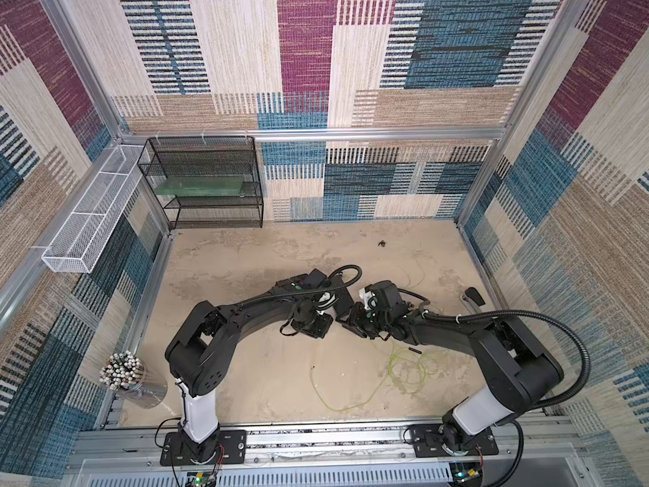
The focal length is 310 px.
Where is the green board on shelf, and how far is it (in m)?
(164, 186), 1.031 m
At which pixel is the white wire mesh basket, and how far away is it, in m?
(103, 214), 0.727 m
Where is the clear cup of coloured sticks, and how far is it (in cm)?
(123, 373), 68.3 cm
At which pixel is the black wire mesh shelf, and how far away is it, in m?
(205, 182), 1.083 m
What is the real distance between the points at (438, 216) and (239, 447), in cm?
107.7
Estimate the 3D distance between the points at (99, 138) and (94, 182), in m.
0.174
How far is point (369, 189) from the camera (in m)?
1.169
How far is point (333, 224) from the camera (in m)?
1.259
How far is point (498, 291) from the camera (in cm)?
105.5
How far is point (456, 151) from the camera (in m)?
1.044
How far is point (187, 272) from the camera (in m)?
1.104
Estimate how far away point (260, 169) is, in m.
1.078
